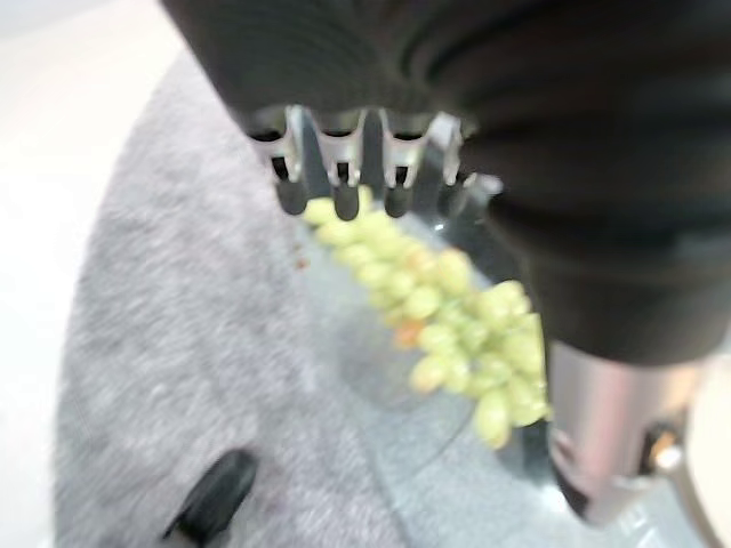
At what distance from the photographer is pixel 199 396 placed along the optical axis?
60.5 centimetres

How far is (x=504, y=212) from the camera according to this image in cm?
6.2

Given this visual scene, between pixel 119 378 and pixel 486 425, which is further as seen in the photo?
pixel 119 378

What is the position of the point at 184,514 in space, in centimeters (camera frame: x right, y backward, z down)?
(-26.5, -51.0, 30.4)

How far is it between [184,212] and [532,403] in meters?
0.703

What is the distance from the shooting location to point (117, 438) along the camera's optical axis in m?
0.559

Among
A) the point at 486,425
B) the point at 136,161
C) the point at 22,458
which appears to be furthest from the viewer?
the point at 136,161

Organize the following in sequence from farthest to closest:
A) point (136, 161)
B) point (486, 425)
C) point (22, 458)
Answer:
point (136, 161) → point (22, 458) → point (486, 425)

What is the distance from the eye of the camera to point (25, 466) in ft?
1.710

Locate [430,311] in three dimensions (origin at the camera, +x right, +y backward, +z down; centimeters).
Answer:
(4.1, -26.0, 1.0)

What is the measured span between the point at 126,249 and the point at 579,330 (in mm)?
775

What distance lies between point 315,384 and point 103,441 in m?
0.330

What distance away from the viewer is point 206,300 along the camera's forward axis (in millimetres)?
661

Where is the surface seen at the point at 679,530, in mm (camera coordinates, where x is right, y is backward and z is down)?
(232, -273, 177)

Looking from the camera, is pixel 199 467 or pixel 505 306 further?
pixel 199 467

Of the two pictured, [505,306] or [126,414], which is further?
[126,414]

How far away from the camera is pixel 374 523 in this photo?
599mm

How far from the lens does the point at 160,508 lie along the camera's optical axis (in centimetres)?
54.0

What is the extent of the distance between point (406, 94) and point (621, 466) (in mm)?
82

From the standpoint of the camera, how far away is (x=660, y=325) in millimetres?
51

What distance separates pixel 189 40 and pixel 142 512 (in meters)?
0.666

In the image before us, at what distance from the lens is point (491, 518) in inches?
10.14

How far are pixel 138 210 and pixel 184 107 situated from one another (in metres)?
0.273
